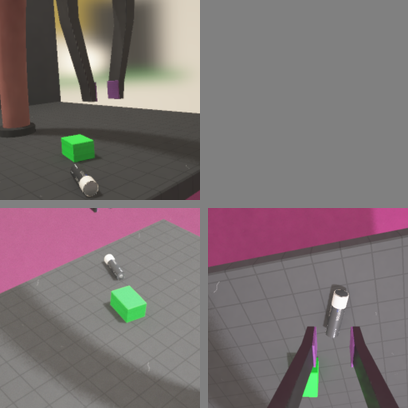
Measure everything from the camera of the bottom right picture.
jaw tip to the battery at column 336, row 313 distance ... 10.3 cm
